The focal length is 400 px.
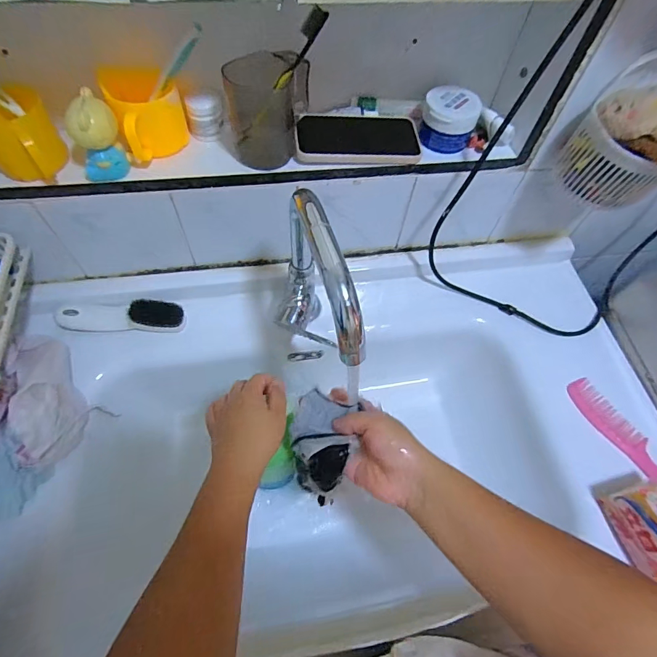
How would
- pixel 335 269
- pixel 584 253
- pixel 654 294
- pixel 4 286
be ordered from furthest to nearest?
pixel 584 253, pixel 654 294, pixel 4 286, pixel 335 269

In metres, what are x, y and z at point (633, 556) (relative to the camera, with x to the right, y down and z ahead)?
(0.334, 0.250, 0.433)

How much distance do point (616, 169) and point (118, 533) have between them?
0.731 meters

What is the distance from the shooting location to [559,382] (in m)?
0.550

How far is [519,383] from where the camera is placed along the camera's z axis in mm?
553

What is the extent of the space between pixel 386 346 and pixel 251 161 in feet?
1.134

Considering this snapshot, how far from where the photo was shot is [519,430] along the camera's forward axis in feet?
1.801

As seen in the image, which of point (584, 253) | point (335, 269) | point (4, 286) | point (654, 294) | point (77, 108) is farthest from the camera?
point (584, 253)

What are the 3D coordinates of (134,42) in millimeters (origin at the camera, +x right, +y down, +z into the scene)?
(-244, -358, 496)

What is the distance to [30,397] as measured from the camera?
0.431 meters

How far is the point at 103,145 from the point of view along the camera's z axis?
400 millimetres

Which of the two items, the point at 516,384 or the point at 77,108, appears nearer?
the point at 77,108

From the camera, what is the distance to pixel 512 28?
475 millimetres

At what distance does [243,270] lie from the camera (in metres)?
0.592

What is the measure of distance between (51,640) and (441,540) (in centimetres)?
44.1

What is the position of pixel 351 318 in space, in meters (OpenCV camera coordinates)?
(0.019, -0.008, 0.319)

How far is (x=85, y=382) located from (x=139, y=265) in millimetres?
176

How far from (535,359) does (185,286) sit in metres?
0.506

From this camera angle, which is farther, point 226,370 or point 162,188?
point 226,370

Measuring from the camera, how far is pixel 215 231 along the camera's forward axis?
0.531 meters

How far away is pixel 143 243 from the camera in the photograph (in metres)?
0.540

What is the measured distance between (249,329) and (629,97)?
52.0 cm

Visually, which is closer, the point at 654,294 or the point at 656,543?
the point at 656,543
